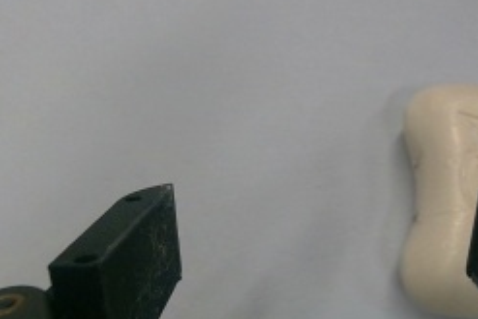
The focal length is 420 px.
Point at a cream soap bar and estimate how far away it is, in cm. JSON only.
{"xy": [465, 198], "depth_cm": 15.2}
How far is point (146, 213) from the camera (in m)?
0.09
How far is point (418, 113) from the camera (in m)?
0.17
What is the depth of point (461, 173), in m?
0.15
